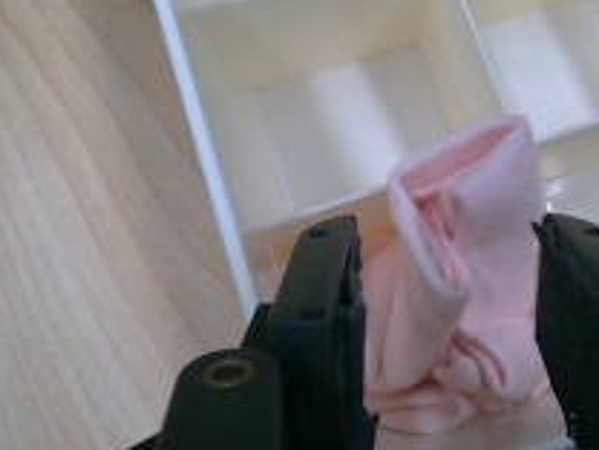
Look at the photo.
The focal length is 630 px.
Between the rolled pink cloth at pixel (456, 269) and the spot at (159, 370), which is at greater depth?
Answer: The spot at (159, 370)
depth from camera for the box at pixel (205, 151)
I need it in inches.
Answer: Around 4.6 inches
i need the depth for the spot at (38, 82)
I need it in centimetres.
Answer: Around 21.1 centimetres
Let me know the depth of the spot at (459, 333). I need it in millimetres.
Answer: Around 134 millimetres
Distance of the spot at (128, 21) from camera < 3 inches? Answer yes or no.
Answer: No
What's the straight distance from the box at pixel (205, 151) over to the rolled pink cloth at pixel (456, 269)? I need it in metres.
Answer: Around 0.056 metres
